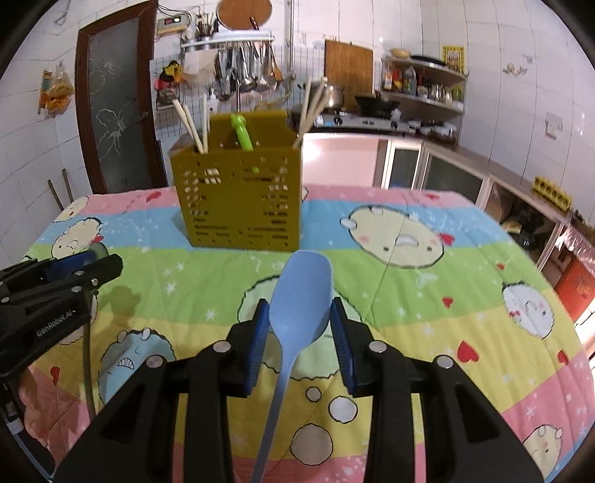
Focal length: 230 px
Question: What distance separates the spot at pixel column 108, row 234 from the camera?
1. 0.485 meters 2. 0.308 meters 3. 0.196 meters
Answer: 2.

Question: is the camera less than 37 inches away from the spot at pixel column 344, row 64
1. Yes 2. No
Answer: 2.

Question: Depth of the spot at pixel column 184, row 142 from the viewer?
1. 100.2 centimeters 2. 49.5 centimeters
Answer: 1.

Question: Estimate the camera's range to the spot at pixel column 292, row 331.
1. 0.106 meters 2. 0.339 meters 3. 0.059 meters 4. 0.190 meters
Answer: 1.

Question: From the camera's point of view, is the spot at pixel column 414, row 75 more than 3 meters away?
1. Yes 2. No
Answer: 2.

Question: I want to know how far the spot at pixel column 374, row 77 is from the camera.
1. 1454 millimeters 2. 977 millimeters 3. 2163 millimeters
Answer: 1.

